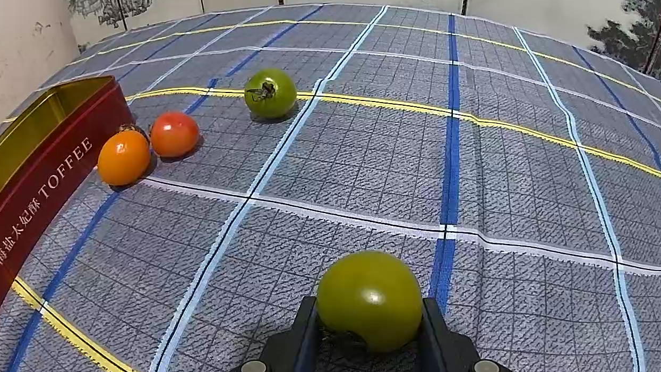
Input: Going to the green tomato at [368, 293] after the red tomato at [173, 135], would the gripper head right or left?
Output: right
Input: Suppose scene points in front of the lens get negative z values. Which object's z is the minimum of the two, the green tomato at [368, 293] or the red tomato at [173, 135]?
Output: the red tomato
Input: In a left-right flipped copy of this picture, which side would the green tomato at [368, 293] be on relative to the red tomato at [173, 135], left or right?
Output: left
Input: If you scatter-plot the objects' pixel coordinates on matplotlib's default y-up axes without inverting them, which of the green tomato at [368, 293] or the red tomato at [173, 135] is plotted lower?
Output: the red tomato
